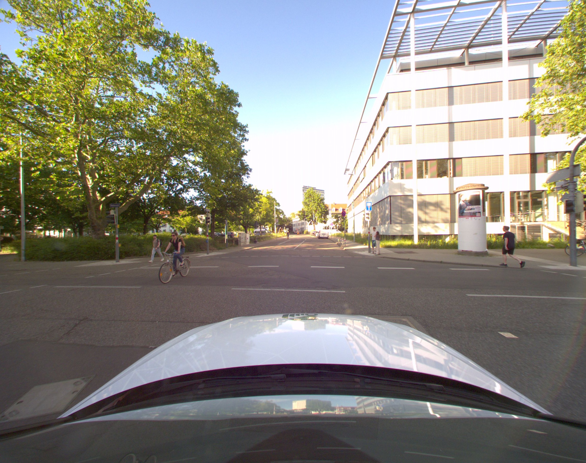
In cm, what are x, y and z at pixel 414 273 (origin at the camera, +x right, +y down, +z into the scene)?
(419, 152, 779)

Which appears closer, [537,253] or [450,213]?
[537,253]

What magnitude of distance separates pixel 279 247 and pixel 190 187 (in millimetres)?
11235

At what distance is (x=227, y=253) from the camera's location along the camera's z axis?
59.2 feet

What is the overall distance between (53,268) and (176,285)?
11.4 m

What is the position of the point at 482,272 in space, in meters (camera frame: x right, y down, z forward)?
(6.69, 1.51, 7.90)

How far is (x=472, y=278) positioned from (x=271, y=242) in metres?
27.2

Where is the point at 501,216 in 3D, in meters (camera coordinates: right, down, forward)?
(22.79, -1.53, 24.50)

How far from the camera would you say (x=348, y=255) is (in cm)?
1441

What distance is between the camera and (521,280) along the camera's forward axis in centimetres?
655

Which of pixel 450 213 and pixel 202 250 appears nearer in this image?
pixel 202 250

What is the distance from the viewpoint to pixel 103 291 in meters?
6.27

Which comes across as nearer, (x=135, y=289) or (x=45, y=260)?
(x=135, y=289)

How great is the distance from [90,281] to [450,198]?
93.6ft

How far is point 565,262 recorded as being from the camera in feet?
32.7

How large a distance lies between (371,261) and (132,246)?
15813mm

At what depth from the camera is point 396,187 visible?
23.8m

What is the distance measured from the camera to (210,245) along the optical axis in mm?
19872

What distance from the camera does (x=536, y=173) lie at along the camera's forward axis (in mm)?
21981

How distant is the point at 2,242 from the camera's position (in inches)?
915

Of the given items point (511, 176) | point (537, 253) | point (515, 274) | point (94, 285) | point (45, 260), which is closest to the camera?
point (94, 285)

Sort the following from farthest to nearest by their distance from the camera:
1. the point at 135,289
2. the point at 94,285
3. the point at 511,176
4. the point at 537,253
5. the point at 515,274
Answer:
the point at 511,176, the point at 537,253, the point at 515,274, the point at 94,285, the point at 135,289

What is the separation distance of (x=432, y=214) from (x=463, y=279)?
1923cm
